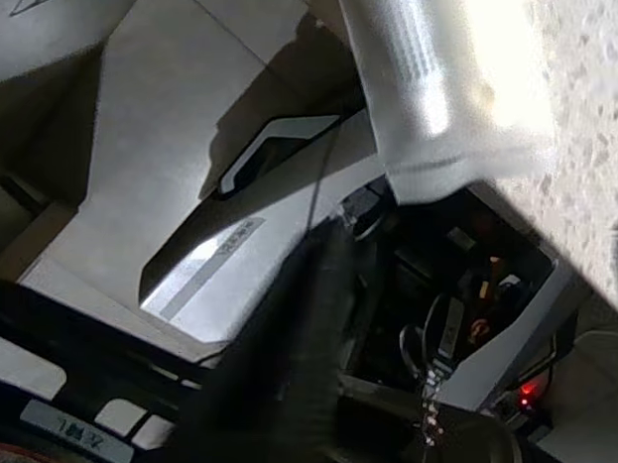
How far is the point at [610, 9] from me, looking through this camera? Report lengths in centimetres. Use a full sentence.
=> The point at [610, 9] sits 13.2 centimeters from the camera.
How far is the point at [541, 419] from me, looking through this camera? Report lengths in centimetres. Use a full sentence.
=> The point at [541, 419] sits 135.0 centimeters from the camera.
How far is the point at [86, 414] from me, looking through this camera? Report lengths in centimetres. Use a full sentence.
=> The point at [86, 414] sits 24.6 centimeters from the camera.
